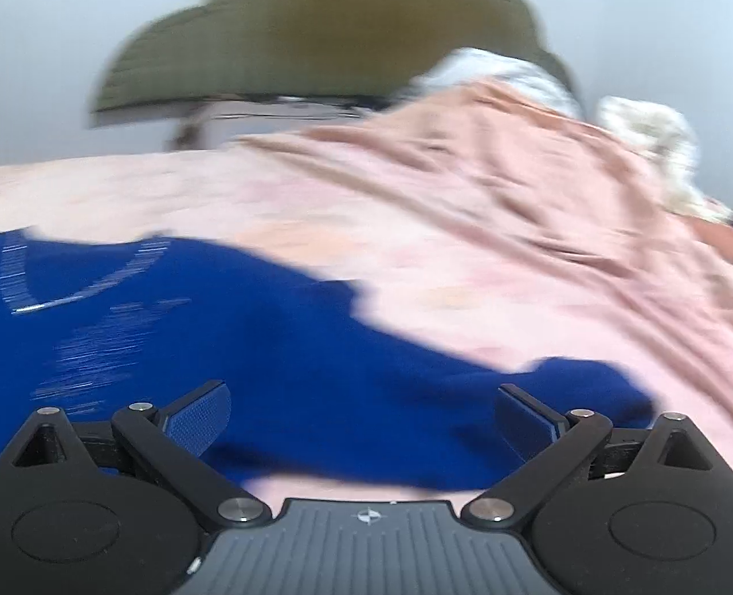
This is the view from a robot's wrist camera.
Which is farther from the spot the photo was taken from, the spot at (593, 246) or the sleeve @ (584, 386)? -> The spot at (593, 246)
From the camera, how far is the spot at (30, 112)? No need to be exact. -> About 99 cm
Which of the spot at (58, 370) and the spot at (376, 240) is at the greater distance from the camera? -> The spot at (376, 240)
If I'm looking through this camera, how far away is the spot at (673, 75)? No need to be exact. -> About 131 cm
